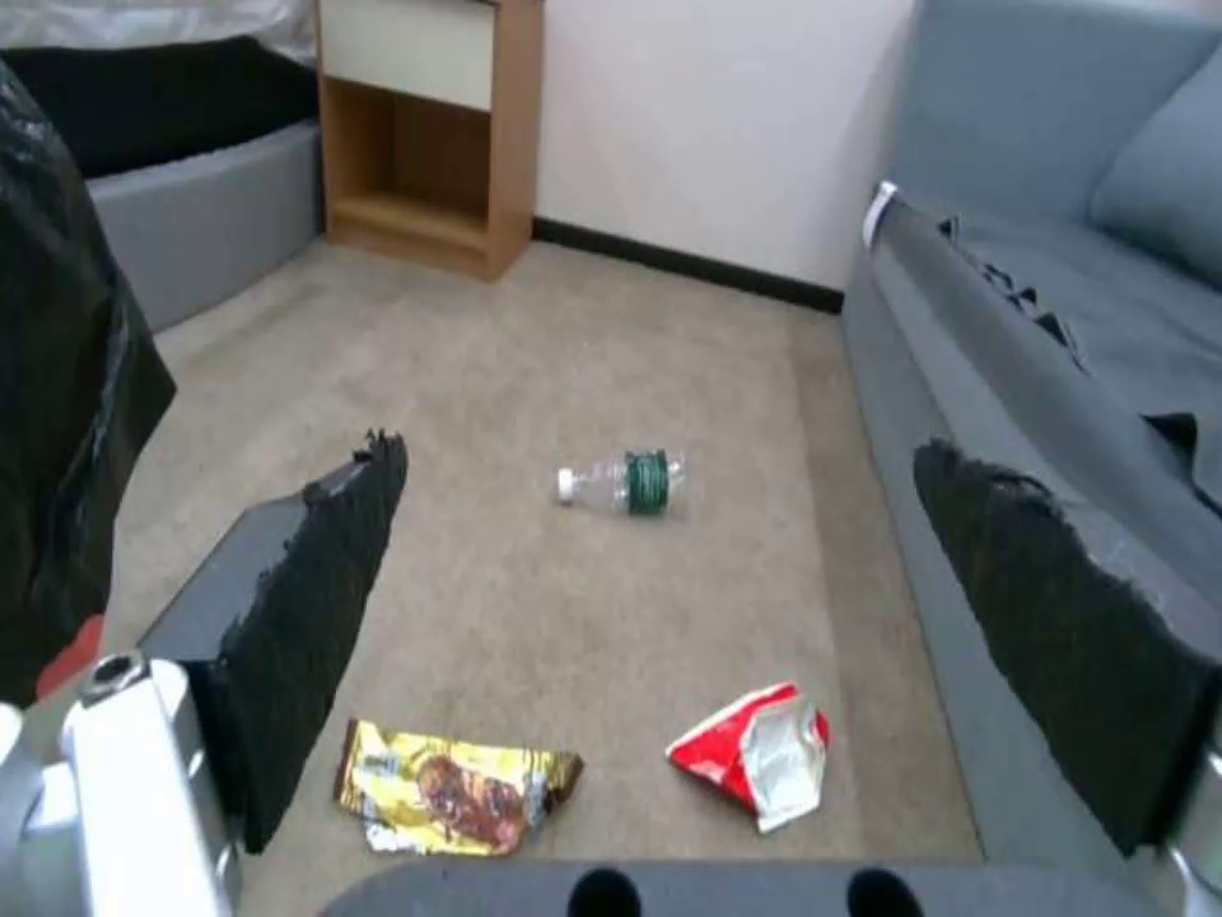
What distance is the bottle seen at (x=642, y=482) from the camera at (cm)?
82.7 cm or so.
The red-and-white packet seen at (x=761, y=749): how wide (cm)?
Something like 11.8 cm.
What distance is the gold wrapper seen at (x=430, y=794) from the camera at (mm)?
I'd say 515 mm.
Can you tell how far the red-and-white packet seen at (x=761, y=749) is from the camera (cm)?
Roughly 56.2 cm from the viewpoint.
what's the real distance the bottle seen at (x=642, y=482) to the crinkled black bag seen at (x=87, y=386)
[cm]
They're about 59.8 cm apart.
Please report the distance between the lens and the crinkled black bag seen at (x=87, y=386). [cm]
The crinkled black bag seen at (x=87, y=386) sits about 31.8 cm away.
